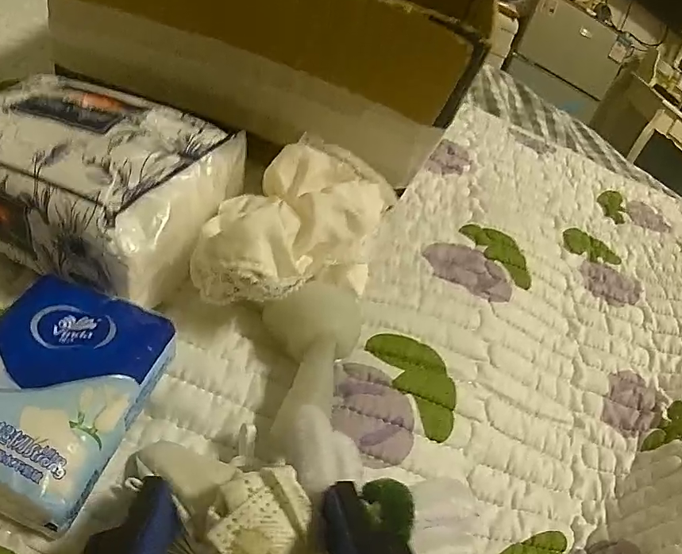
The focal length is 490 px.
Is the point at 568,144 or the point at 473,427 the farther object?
the point at 568,144

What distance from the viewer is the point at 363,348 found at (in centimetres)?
19.1

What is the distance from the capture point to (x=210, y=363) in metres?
0.161

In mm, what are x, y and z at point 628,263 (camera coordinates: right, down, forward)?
(203, -18, 303)

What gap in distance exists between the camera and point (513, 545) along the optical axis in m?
0.157

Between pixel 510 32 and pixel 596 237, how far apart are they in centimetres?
153.9

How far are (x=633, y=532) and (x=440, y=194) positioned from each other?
0.212 meters

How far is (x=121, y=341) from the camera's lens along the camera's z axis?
12.6 centimetres

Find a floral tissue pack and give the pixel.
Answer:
(83, 182)

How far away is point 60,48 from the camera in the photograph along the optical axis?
217 millimetres

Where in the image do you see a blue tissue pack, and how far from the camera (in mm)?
(52, 389), 103 mm

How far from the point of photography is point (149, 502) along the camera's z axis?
0.092 metres

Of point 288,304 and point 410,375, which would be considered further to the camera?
point 410,375

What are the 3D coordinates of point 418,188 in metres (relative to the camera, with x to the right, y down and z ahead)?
(0.047, -0.054, 0.293)

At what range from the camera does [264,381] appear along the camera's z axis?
6.45 inches

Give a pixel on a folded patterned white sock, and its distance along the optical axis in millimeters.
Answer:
(250,540), 96 millimeters

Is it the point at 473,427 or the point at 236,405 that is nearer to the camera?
the point at 236,405

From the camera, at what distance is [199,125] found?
0.178m

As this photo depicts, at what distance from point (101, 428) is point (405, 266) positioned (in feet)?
0.542

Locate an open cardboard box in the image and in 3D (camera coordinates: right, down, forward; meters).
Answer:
[274, 16], at (-0.022, -0.111, 0.185)
